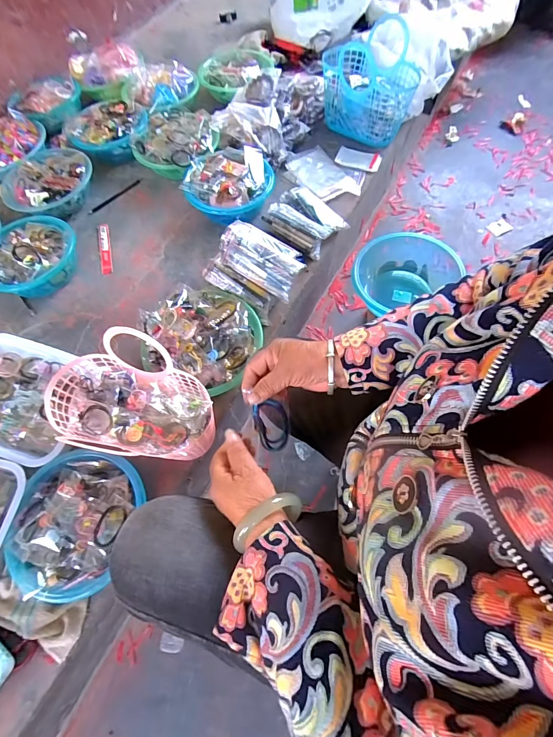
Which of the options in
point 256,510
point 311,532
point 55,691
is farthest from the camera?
point 55,691

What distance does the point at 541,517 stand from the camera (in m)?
0.122

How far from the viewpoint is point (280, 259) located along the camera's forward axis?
29.14 inches

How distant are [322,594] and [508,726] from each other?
0.161 meters

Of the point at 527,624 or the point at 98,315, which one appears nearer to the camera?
the point at 527,624

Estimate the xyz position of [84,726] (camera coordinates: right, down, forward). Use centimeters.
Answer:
(-35.4, 66.2, 64.4)

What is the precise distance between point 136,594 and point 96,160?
1154mm

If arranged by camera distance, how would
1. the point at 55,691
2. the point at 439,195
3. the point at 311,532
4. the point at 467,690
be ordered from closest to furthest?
the point at 467,690 → the point at 311,532 → the point at 55,691 → the point at 439,195

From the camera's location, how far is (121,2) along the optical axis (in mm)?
1418

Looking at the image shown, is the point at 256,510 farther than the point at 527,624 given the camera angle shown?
Yes

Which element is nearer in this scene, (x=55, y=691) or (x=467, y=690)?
(x=467, y=690)

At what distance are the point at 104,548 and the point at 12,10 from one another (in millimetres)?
1650

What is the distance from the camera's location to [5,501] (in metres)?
0.592

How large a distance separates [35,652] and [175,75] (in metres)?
1.480

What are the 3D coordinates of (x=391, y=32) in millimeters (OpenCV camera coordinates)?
(323, -942, 978)

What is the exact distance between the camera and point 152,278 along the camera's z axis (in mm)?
862

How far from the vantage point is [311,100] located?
1.056 metres

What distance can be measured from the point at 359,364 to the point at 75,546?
518mm

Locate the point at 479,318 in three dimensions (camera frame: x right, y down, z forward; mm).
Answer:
(142, -35, 244)

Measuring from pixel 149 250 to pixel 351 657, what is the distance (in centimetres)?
92.1

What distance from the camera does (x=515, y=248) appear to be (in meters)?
1.085

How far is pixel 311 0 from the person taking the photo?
1.306 m

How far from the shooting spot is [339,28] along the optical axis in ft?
4.263
